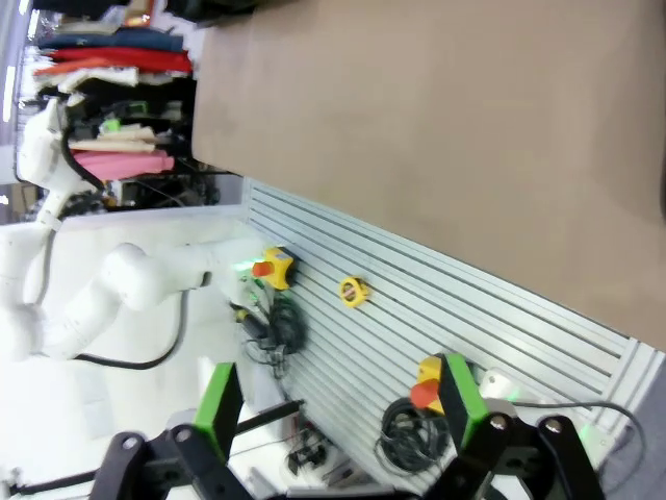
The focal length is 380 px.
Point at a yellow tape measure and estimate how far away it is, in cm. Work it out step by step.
Location: (355, 291)
Endpoints: (345, 279), (360, 302)
Apparent size = sqrt((360 - 345)^2 + (302 - 279)^2) = 27 px
Actual size: about 5.6 cm
Distance from the camera = focal length * actual size / apparent size = 380 * 5.6 / 27 = 78.8 cm
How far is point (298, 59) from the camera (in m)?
0.596
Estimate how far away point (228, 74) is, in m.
0.794
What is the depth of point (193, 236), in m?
2.050
